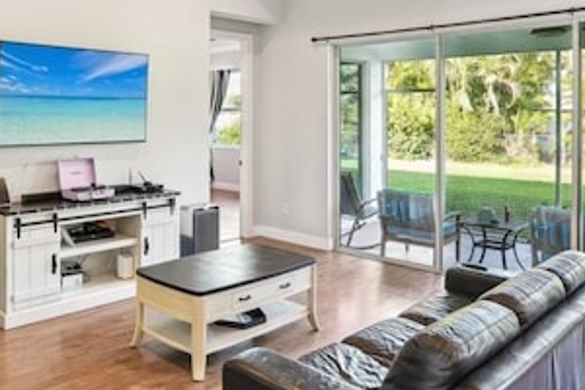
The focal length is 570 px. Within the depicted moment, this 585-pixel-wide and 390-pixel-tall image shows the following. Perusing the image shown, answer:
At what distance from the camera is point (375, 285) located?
5.10m

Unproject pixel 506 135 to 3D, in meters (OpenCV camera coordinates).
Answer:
(1.78, -0.55, 5.18)

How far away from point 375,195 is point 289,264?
8.42ft

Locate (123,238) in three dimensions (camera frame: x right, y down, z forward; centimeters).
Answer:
(-134, 34, 439)

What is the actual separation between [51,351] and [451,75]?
4.07m

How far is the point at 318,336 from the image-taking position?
3896mm

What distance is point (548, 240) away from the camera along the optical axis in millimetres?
5047

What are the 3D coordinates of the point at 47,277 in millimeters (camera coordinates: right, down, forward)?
(-1728, 579, 3866)

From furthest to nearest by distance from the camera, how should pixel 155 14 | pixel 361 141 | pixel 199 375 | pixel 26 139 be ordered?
pixel 361 141
pixel 155 14
pixel 26 139
pixel 199 375

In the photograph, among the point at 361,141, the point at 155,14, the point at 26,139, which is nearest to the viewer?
the point at 26,139

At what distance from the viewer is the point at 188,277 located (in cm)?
331

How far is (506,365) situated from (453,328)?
0.60 feet

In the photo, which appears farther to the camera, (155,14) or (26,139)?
(155,14)

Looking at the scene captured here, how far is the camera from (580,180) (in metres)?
4.85

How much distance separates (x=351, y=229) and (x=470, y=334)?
4286mm

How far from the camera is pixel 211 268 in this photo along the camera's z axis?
352 centimetres

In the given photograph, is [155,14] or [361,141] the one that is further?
[361,141]

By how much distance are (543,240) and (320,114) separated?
2.32 metres

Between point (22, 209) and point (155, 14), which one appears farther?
point (155, 14)

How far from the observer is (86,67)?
4.27 m

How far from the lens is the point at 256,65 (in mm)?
6544

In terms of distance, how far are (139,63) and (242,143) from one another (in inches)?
85.0

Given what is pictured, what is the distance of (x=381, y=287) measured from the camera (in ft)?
16.6
